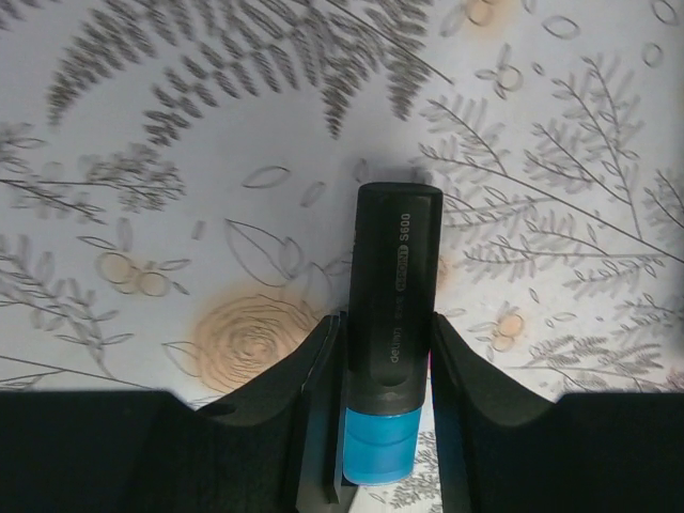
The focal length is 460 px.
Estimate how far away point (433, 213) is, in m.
0.127
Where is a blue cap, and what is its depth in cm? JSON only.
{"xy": [381, 435], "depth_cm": 13.3}
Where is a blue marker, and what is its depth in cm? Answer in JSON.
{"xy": [400, 207], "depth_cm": 12.3}
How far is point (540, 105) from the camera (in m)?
0.134
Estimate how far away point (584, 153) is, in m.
0.144
